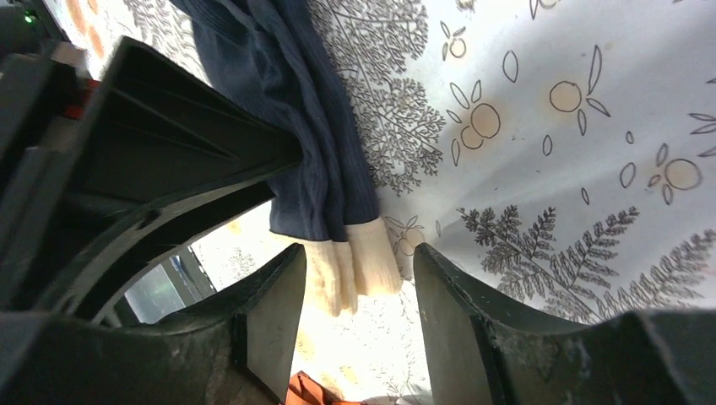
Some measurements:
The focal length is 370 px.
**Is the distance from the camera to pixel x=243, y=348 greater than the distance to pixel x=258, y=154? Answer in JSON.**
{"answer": false}

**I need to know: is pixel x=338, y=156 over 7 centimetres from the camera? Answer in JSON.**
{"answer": true}

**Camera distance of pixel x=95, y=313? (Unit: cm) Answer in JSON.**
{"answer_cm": 14.0}

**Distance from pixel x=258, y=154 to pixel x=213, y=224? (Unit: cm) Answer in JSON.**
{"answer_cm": 4.6}

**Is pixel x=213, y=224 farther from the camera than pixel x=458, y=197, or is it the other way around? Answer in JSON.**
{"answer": "pixel x=213, y=224"}

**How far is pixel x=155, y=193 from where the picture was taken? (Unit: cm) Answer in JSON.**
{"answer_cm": 12.6}

